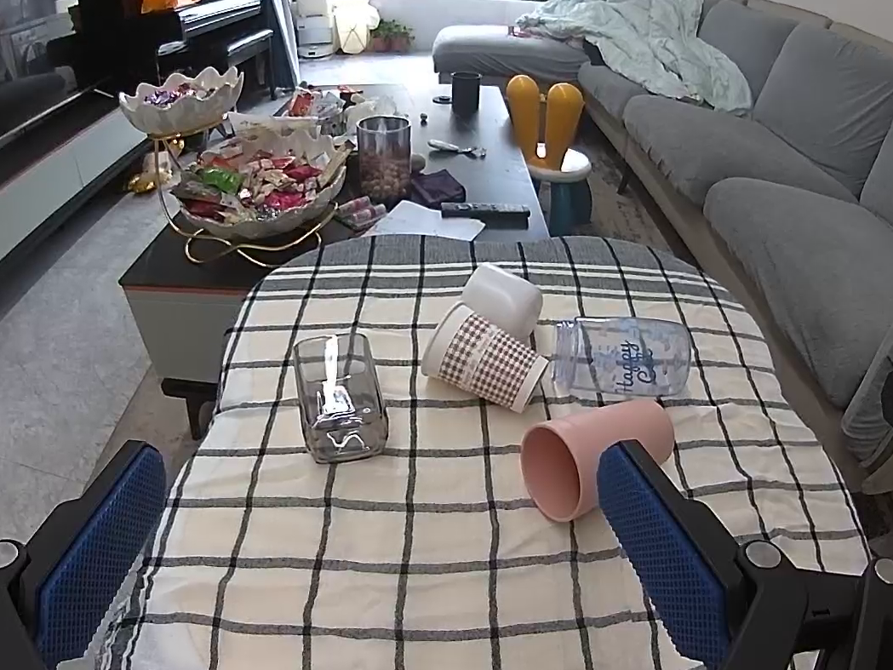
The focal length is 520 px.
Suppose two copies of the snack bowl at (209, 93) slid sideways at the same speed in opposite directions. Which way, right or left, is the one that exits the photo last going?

right

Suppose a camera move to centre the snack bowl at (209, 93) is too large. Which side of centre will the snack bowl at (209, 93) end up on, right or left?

right

